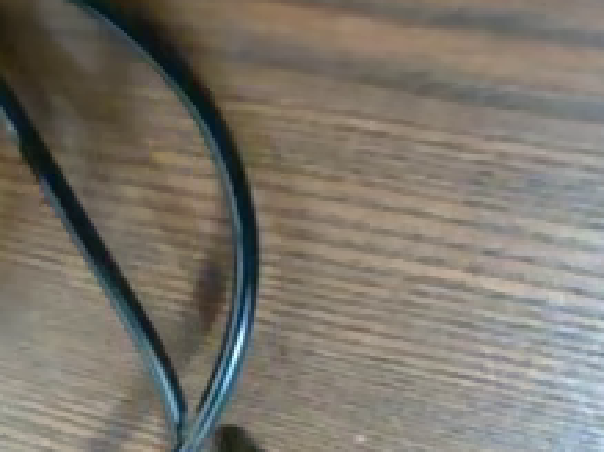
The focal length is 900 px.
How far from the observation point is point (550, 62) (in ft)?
0.363

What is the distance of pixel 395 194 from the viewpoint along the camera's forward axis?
120 mm

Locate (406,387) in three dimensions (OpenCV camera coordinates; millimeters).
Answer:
(14, 22, 133)

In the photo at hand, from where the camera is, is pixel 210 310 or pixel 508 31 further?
pixel 210 310

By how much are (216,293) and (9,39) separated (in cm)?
4.7

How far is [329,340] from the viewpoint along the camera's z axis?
0.131 meters

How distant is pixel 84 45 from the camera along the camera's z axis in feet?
0.382

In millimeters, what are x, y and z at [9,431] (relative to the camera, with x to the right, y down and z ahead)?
(-49, 35, 149)

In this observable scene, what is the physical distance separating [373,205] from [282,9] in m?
0.028

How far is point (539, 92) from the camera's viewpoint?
11.2cm

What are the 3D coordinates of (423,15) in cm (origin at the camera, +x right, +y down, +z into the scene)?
(1.4, -2.5, 11.0)

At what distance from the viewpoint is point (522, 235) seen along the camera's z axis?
0.120 metres

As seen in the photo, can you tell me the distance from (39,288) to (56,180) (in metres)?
0.021

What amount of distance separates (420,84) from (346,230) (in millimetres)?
22

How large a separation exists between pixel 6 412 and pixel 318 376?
0.175 ft

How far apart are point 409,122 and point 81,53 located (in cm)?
4.3

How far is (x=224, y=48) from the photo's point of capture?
0.114 metres

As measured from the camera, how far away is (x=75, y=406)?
0.144 m

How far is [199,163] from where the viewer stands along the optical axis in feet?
0.400
